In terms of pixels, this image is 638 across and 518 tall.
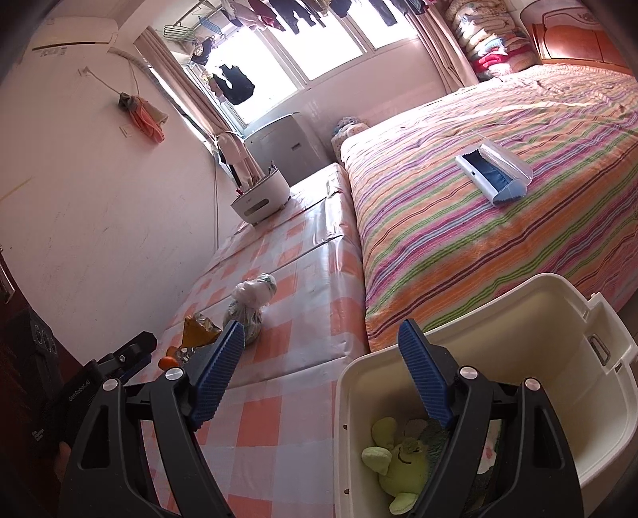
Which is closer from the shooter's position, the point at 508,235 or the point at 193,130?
the point at 508,235

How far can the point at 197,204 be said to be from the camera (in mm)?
1212

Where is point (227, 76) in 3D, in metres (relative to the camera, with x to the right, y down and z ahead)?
(-0.705, -1.410, 1.371)

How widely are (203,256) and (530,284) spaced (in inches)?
48.29

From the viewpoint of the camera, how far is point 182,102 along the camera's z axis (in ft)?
4.234

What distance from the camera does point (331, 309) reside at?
28.4cm

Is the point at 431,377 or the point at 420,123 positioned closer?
the point at 431,377

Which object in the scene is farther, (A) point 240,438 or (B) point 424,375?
(A) point 240,438

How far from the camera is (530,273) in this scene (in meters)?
0.184

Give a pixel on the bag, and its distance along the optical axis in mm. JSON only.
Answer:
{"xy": [249, 307], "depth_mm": 311}

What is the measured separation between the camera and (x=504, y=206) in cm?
22.5

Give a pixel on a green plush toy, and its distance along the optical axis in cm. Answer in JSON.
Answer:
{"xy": [398, 458], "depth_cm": 14.8}

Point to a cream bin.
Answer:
(558, 318)

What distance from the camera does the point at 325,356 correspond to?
230 millimetres

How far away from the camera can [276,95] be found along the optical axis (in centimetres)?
220.0

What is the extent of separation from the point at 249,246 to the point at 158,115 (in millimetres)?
1063

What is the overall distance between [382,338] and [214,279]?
0.562 metres

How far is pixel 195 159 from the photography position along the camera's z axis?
1331 millimetres

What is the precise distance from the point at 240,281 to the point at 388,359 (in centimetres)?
41.4

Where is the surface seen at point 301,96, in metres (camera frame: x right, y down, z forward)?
(-0.200, -1.753, 2.164)

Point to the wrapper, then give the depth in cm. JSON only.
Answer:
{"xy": [197, 330], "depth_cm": 35.9}

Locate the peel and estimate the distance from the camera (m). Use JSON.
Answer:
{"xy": [167, 360], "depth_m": 0.362}
